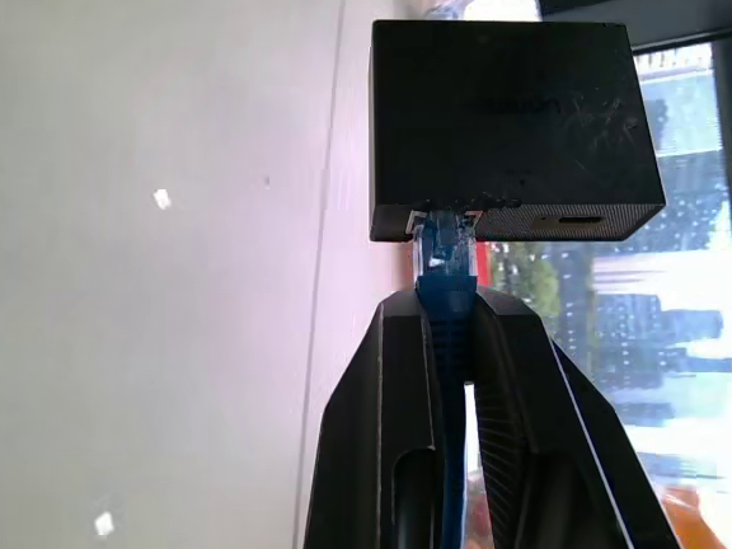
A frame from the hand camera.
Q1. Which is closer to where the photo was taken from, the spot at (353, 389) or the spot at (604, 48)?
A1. The spot at (353, 389).

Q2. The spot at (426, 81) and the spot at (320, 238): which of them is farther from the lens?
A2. The spot at (320, 238).

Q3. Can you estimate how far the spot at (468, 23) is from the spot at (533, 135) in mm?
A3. 29 mm.

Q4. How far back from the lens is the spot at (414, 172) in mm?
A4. 94 mm.

